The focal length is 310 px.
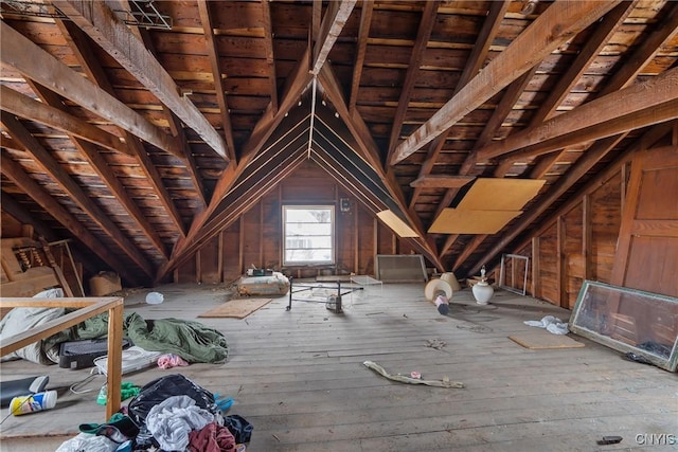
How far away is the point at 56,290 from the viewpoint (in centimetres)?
325

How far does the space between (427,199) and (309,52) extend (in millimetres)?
2841

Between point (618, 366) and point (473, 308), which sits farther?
point (473, 308)

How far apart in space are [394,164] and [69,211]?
14.8ft

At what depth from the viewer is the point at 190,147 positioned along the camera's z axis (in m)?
3.41

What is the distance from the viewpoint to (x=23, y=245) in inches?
169

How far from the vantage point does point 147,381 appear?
2494 millimetres

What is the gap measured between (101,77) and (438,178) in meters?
3.34

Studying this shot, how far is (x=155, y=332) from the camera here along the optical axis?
302 centimetres

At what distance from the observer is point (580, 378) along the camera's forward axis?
2.56m

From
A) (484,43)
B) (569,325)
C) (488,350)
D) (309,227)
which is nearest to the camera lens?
(484,43)

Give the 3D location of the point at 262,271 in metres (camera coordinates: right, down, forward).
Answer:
(-1.50, 0.89, 5.99)

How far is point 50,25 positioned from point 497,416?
4.04 metres

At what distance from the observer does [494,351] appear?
10.1 feet

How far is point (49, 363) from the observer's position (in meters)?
2.79

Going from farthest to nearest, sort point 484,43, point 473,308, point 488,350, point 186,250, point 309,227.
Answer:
1. point 309,227
2. point 186,250
3. point 473,308
4. point 488,350
5. point 484,43

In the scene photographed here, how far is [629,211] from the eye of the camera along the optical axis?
3.54 meters

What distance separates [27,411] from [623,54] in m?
5.25

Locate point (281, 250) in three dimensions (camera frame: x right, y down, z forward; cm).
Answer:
(-133, 56, 710)

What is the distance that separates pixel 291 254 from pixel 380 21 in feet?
18.2

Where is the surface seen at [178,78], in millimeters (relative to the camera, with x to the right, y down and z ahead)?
(-1359, -1247, 2602)

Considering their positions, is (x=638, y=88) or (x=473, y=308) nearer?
(x=638, y=88)

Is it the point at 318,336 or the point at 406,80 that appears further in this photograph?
the point at 318,336
